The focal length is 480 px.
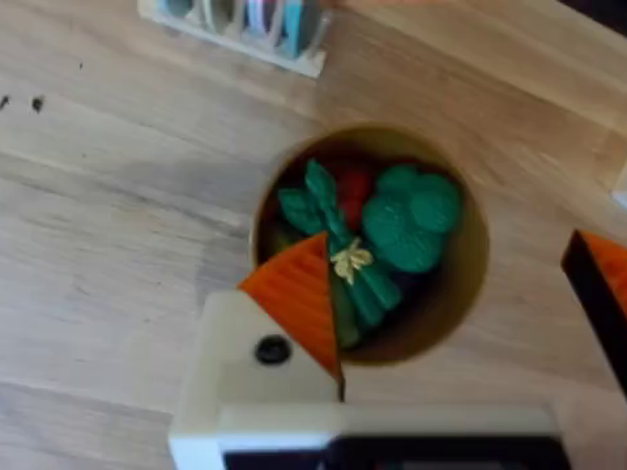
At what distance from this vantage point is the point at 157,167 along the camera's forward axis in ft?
1.084

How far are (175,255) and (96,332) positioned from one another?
7.0 centimetres

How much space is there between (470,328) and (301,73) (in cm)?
23.9

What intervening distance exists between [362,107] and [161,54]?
14.8cm

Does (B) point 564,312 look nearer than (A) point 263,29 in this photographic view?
No

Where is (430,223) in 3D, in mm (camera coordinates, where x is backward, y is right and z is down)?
(-265, 66, -6)

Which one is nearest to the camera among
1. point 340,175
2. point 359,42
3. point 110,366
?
point 340,175

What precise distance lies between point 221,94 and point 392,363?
0.712ft

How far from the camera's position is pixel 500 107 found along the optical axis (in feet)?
1.299

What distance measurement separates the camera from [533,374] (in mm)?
387

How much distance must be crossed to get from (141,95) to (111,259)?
11.2 centimetres

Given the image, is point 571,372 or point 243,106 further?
point 571,372

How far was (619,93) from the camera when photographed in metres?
0.427

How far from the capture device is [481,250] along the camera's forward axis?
0.275m

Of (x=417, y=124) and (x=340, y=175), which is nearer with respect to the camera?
(x=340, y=175)

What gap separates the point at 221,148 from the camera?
34.0 cm

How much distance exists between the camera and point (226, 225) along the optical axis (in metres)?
0.340

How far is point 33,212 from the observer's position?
31.3 cm

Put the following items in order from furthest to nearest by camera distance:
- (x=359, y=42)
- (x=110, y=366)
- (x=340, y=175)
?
(x=359, y=42), (x=110, y=366), (x=340, y=175)

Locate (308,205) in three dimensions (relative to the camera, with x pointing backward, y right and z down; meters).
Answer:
(-0.272, -0.002, -0.017)

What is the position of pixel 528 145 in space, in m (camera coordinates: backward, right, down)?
(-0.400, 0.184, -0.077)

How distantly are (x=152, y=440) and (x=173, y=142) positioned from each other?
20.1 cm

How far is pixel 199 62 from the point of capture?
338mm
